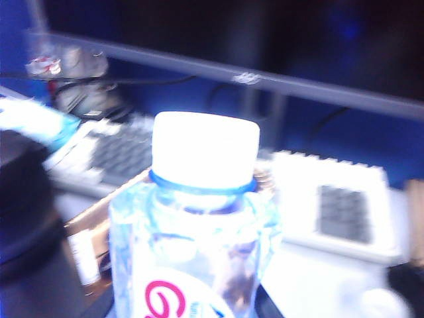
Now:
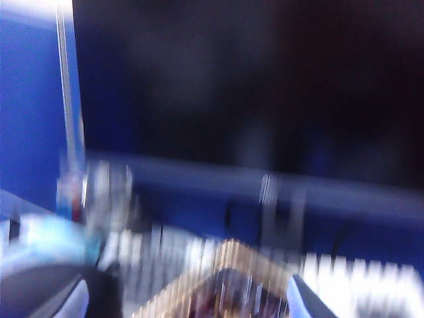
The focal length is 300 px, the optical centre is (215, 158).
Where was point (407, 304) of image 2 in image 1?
[366, 201]
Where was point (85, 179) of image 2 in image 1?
[57, 64]
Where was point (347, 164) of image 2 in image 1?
[334, 62]
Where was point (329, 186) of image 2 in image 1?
[311, 85]
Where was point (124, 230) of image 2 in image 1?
[103, 119]
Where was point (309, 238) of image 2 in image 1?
[287, 136]
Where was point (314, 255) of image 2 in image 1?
[289, 152]
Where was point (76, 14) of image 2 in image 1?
out of view
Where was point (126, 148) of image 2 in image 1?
[93, 29]
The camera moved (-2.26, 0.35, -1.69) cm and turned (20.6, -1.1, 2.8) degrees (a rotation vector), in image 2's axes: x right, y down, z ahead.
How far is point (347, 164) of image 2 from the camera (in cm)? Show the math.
Same point in image 1: (334, 62)
Lens distortion: small
Without the rotation = (334, 62) rotated by (-20.6, 1.1, -2.8) degrees = (333, 167)
Shift in x = 333 − 347 = -14 px
Pixels from centre = 333 − 215 = 118 px
Depth = (focal length × move right − pixels from centre × move ahead) ÷ shift = (300 × (-2.26) − 118 × (-1.69)) ÷ (-14) = (-678 − (-199.42)) ÷ (-14) = -478.58 ÷ (-14) = 34.2 cm
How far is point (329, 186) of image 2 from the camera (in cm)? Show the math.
Same point in image 1: (311, 85)
Lens distortion: small
Without the rotation = (311, 85) rotated by (-20.6, 1.1, -2.8) degrees = (314, 190)
Shift in x = 314 − 329 = -15 px
Pixels from centre = 314 − 215 = 99 px
Depth = (focal length × move right − pixels from centre × move ahead) ÷ shift = (300 × (-2.26) − 99 × (-1.69)) ÷ (-15) = (-678 − (-167.31)) ÷ (-15) = -510.69 ÷ (-15) = 34.0 cm
